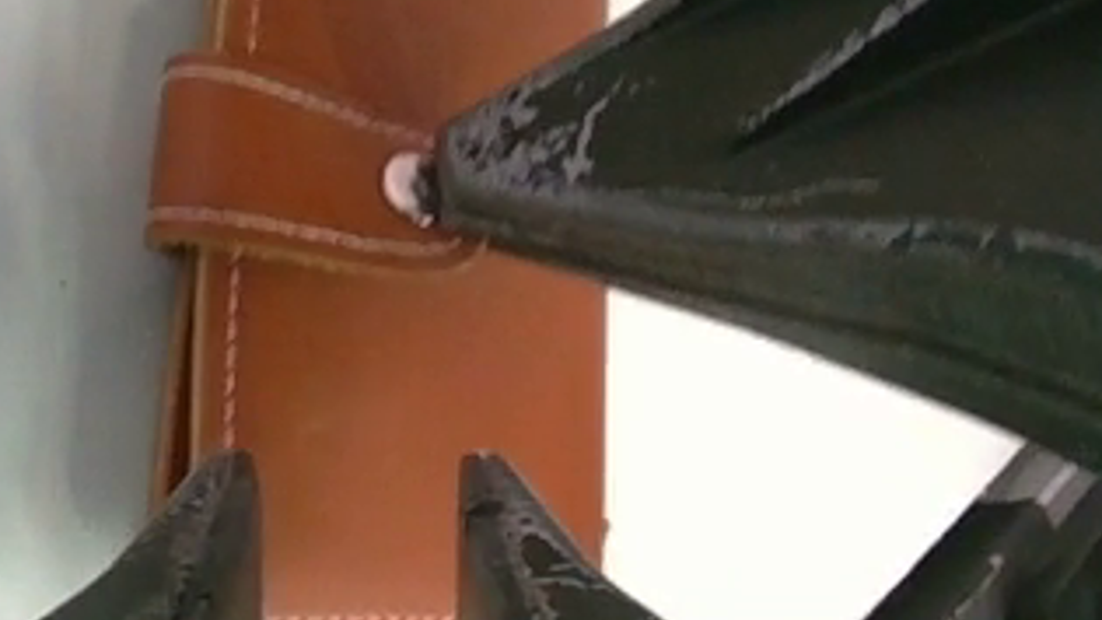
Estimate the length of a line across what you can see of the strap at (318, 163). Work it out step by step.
True size ≈ 2.0 cm
Endpoints: (306, 261), (327, 91)
Size in the image = sqrt((327 - 306)^2 + (261 - 91)^2) = 171 px
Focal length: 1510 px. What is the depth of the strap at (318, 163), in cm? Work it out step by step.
Depth = focal length * true size / size in the image = 1510 * 2.0 / 171 = 17.7 cm
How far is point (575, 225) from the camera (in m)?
0.161
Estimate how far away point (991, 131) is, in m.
0.139
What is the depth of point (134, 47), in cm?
17.8
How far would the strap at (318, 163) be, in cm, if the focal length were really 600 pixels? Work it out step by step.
Depth = focal length * true size / size in the image = 600 * 2.0 / 171 = 7.0 cm
